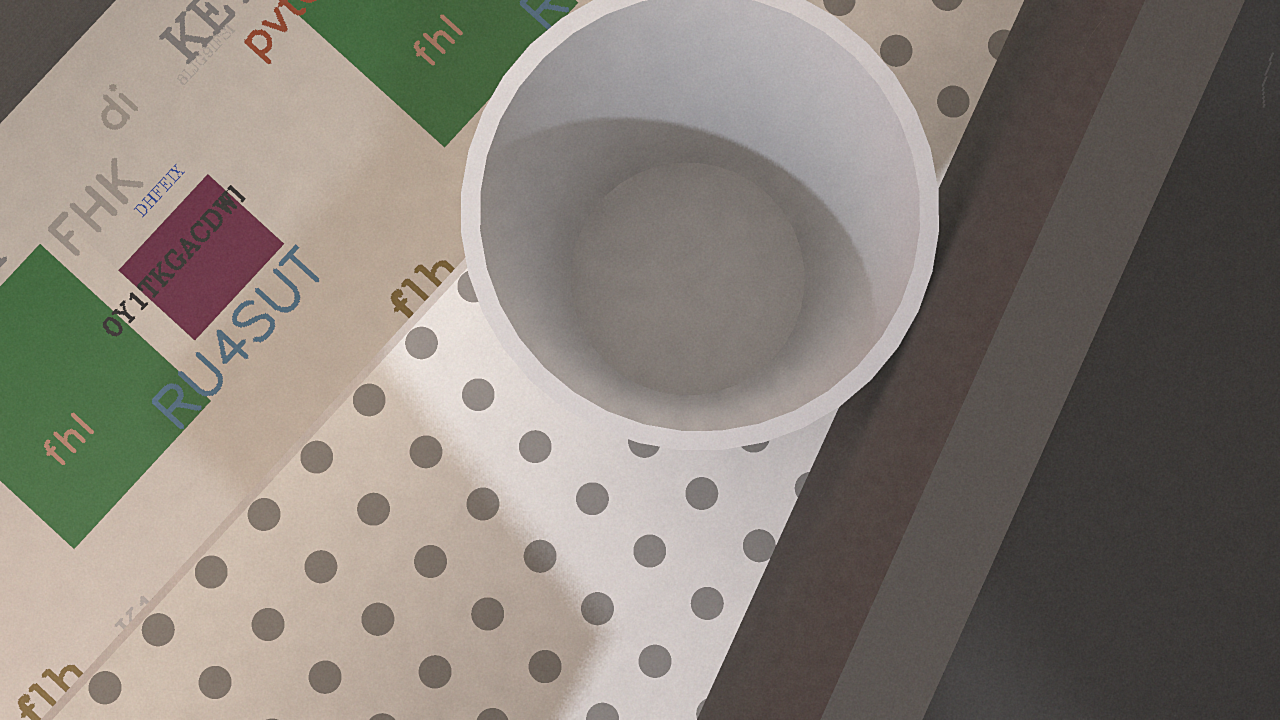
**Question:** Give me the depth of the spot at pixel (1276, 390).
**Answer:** 47.1 cm

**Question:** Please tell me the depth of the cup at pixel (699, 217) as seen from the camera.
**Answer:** 47.3 cm

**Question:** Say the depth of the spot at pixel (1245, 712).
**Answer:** 46.7 cm

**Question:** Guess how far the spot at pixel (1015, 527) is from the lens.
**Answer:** 46.9 cm

